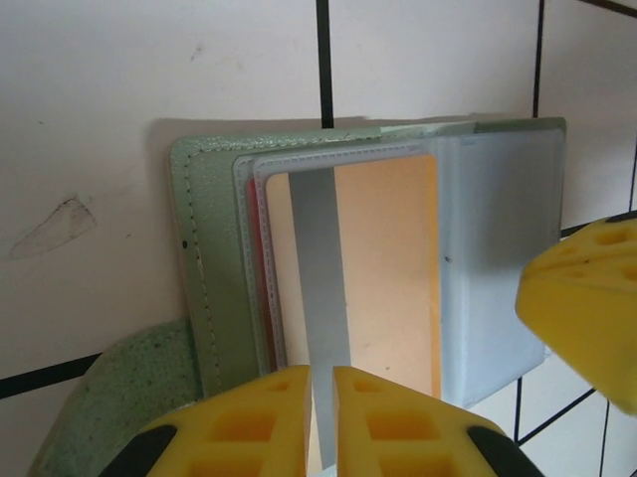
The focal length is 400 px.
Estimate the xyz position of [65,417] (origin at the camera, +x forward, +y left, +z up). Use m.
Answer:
(0.080, 0.052, -0.036)

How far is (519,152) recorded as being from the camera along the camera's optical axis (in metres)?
0.14

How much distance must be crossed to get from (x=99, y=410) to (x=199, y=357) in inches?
0.88

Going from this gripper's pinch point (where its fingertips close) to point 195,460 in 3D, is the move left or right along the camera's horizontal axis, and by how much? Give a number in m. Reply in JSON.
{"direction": "left", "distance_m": 0.019}

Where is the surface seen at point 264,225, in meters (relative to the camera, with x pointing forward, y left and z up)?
(0.095, 0.013, 0.004)

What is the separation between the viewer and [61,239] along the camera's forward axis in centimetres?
7.7

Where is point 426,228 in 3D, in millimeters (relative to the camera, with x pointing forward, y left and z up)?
(121, -34, 4)

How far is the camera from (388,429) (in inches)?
2.83

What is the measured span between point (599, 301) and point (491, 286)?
48mm

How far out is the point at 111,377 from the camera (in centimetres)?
8.3

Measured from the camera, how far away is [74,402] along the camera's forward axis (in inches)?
3.17

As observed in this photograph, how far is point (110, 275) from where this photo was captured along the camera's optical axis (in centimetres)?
8.2

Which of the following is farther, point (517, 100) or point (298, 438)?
point (517, 100)

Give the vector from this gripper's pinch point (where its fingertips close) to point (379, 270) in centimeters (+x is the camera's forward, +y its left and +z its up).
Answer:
(2.0, -1.7, 2.6)

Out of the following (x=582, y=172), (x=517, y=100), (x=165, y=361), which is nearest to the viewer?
(x=165, y=361)

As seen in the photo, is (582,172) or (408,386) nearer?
(408,386)

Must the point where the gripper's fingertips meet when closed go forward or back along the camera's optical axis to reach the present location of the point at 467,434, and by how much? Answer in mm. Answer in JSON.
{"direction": "back", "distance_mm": 32}

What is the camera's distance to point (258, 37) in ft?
0.30

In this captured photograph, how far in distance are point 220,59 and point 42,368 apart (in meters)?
0.07

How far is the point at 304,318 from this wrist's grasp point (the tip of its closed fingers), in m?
0.02

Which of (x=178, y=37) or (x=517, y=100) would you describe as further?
(x=517, y=100)

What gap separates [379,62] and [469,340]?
98 mm

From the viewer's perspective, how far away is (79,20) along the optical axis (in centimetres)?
7.3

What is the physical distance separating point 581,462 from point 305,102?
0.27 meters

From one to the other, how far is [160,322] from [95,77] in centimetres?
5.3

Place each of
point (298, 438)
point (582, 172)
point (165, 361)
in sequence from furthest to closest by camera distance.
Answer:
point (582, 172)
point (165, 361)
point (298, 438)

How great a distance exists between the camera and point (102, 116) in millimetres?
77
